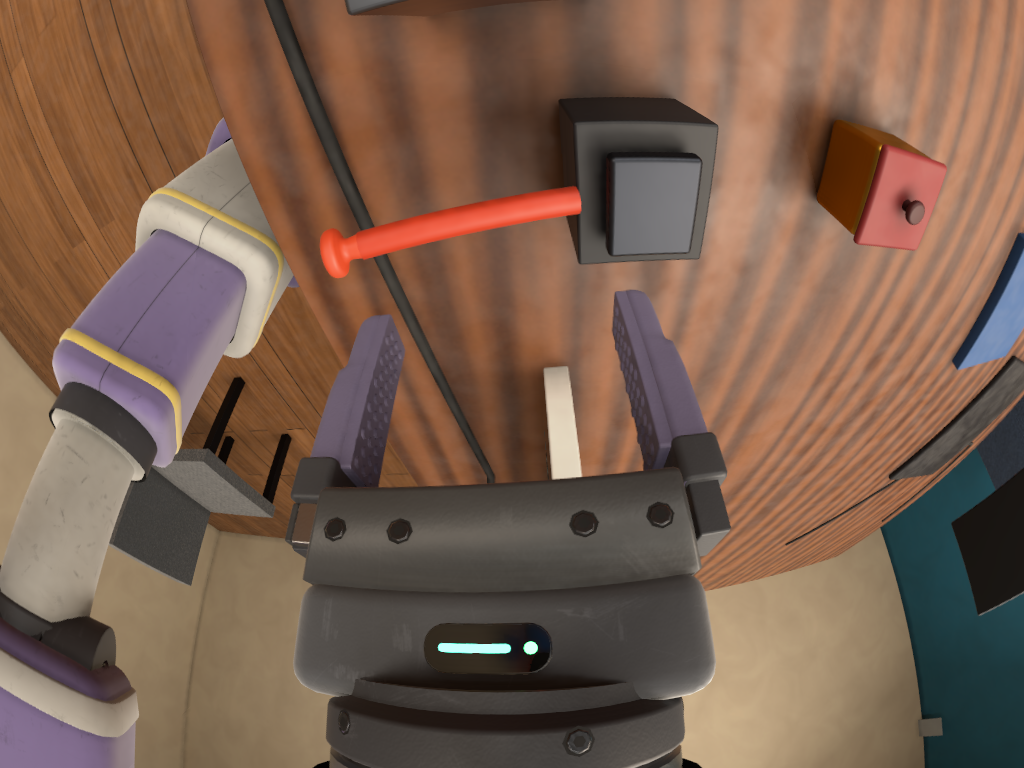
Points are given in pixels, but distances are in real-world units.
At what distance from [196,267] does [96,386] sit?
168mm

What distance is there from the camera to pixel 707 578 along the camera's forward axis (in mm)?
1292

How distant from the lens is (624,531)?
0.06 m

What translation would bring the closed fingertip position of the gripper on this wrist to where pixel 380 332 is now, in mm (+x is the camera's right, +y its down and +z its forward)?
(-37, 4, -10)

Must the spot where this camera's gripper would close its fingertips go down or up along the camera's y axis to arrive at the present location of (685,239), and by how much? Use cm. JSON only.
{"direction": "up", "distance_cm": 6.1}

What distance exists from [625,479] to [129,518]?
6.739 feet

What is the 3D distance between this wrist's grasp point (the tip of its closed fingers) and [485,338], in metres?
0.26

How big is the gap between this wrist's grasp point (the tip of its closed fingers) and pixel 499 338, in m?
0.26

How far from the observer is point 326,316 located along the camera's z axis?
0.36 meters

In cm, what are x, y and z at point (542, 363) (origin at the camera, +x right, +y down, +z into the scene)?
(3.0, -2.0, 41.2)

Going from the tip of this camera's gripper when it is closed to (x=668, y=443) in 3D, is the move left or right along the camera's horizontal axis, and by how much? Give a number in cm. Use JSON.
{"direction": "right", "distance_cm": 3.6}

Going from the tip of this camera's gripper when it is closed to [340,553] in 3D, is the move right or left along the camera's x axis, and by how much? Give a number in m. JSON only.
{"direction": "left", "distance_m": 0.028}

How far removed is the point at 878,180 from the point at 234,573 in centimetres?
453.6

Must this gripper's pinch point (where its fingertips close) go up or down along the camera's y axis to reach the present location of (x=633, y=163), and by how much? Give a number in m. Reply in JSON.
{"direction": "up", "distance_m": 0.087}

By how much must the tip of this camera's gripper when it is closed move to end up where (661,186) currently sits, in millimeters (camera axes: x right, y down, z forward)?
(79, -80, 56)

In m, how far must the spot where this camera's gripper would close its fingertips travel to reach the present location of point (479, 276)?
0.21

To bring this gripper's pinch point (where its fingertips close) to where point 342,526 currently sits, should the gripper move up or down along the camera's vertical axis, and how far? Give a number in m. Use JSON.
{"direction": "down", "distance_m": 0.046}

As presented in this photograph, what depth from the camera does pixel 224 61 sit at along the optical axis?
17.2 cm

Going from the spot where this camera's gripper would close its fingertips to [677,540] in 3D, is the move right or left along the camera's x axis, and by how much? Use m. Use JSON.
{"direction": "right", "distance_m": 0.029}

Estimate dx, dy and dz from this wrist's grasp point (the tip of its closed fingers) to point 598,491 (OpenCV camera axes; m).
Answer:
(0.017, 0.038, -0.061)
